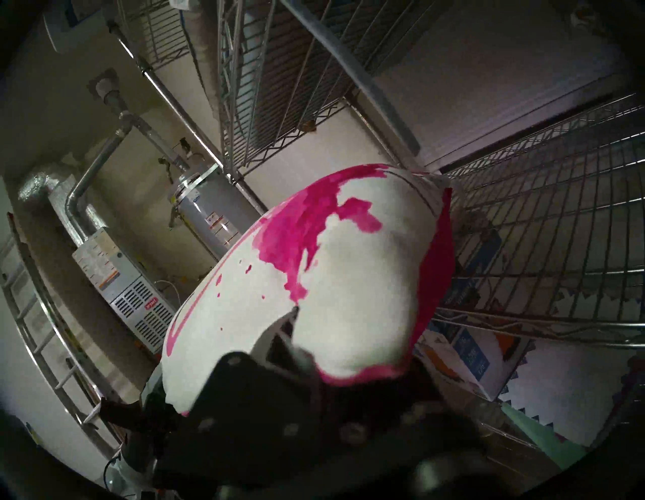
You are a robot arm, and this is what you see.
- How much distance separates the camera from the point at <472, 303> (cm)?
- Seen from the camera, the point at <472, 303> lies at a depth of 42.7 cm.
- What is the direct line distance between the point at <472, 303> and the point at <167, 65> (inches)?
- Going straight from the point at <472, 303> to the point at <167, 65> covers 101.1 in.
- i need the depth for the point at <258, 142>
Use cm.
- The point at <258, 142> is at a depth of 53.6 cm.
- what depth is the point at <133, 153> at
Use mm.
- Looking through the camera, the point at <133, 153> is about 2401 mm away.
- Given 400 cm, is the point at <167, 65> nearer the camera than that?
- Yes.
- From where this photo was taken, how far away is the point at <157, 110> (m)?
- In camera coordinates, the point at <157, 110> has a depth of 2.504 m.
